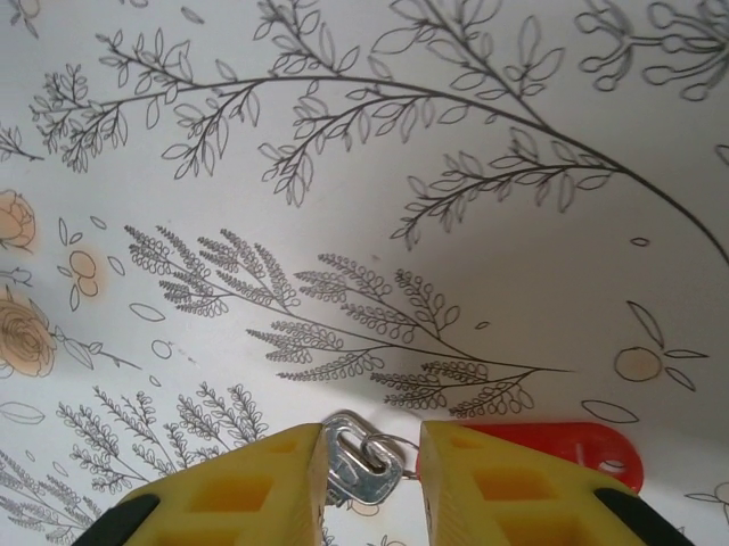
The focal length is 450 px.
- depth at the surface at 205,204 (m): 0.107
- distance the surface at 706,472 to the surface at 205,204 (m): 0.126
- the surface at 46,236 depth value (m): 0.125
- straight-line distance the surface at 46,236 to the surface at 141,469 (m): 0.078
- the surface at 330,42 distance from lens (m): 0.088
- lens-to-surface at 141,469 distance (m): 0.142
- measured depth of the surface at 183,125 (m): 0.103
- the surface at 706,472 distance from viewpoint (m): 0.092
